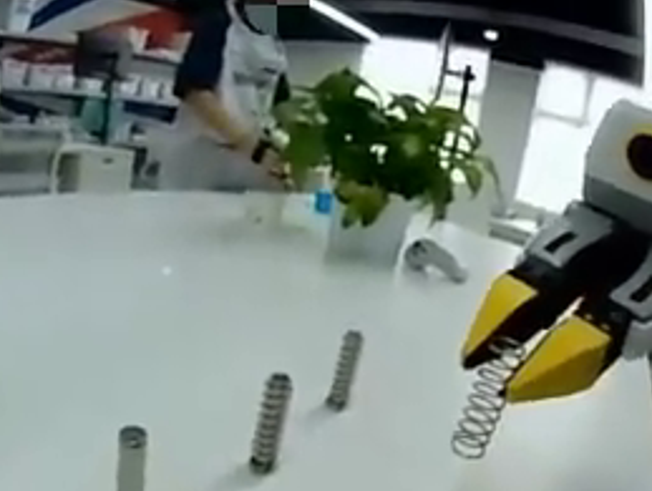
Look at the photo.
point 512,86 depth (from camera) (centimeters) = 501.1
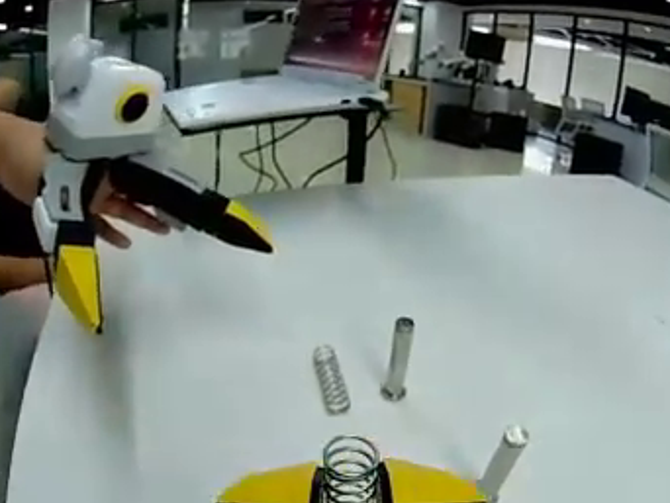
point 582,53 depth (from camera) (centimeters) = 458.9
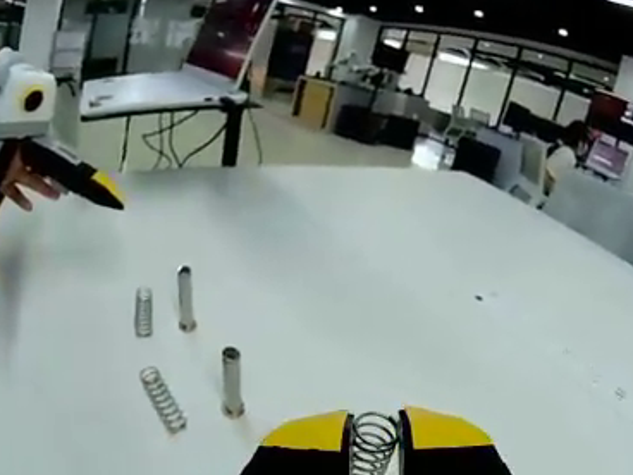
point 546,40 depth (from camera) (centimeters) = 415.6
